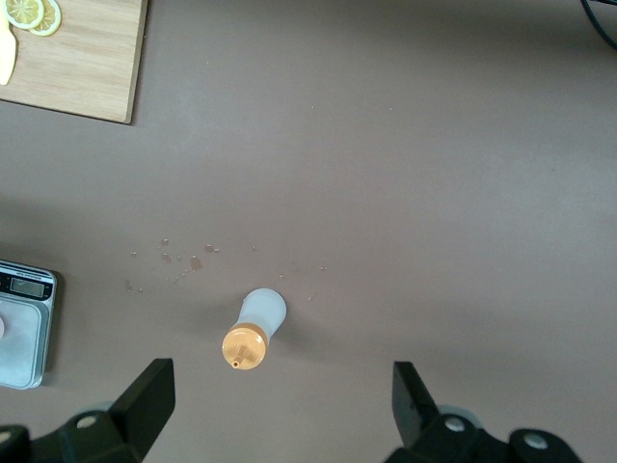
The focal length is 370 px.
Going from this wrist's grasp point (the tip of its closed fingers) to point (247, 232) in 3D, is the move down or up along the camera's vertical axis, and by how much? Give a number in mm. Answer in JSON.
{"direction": "up", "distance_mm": 60}

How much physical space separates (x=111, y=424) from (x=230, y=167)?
1.670ft

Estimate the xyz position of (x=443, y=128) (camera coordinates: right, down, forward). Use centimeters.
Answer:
(20.3, -15.9, 56.6)

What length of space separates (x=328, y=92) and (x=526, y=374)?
0.550m

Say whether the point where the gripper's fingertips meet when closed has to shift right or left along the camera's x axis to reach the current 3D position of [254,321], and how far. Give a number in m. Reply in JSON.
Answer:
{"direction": "left", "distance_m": 0.060}

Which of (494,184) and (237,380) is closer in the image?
(494,184)

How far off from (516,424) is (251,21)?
2.522 feet

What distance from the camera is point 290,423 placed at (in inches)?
24.64

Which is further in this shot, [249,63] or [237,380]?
[237,380]

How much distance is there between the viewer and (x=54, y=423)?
64.6 centimetres

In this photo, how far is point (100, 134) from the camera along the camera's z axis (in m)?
0.591

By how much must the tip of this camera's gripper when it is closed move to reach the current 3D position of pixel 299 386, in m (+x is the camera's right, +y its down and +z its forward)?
(-0.008, 0.195, 0.454)

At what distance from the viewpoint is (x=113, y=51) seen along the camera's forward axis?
1.846ft

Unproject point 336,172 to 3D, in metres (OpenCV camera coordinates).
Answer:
(0.040, -0.095, 0.580)

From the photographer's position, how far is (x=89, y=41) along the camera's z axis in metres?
0.563

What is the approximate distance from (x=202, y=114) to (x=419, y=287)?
43.7 cm

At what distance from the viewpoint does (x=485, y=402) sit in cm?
60.6

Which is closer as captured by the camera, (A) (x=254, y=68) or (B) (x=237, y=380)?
(A) (x=254, y=68)

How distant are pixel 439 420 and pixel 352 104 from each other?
1.730ft

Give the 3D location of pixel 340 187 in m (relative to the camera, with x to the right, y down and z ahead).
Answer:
(0.046, -0.071, 0.582)

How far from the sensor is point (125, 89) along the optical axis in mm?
568

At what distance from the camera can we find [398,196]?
580 mm

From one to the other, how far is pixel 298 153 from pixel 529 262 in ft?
1.313

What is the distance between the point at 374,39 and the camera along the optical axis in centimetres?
55.7

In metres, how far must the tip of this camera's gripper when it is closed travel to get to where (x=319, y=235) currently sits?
0.432
